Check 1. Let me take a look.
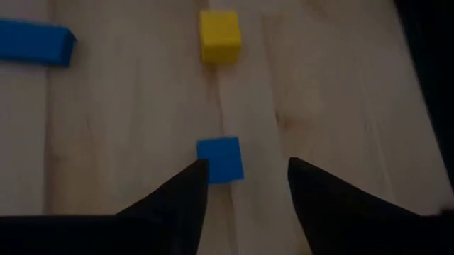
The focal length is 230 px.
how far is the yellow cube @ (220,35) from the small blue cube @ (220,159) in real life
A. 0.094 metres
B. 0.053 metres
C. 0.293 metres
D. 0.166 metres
A.
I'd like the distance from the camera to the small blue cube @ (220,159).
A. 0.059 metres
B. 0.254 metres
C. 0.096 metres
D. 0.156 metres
D.
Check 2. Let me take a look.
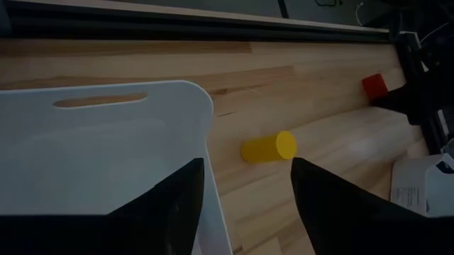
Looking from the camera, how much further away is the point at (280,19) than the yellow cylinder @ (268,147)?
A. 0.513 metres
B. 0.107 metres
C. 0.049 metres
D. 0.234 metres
B.
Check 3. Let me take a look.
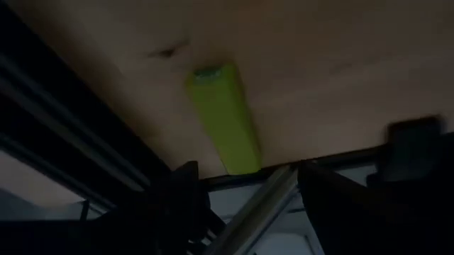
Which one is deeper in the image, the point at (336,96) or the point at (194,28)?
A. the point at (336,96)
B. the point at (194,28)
A.
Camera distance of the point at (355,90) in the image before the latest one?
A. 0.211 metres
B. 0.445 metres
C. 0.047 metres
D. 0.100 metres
B.
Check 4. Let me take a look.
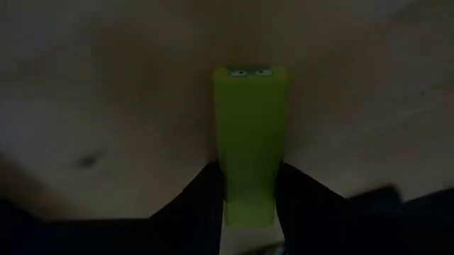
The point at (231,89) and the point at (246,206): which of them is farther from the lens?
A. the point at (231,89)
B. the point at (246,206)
B.
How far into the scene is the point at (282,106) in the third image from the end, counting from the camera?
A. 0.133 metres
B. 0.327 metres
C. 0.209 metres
B.
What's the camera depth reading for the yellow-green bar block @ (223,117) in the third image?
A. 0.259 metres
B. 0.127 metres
B.
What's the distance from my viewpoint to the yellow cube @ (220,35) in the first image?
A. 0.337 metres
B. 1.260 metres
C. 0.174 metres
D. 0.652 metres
C.
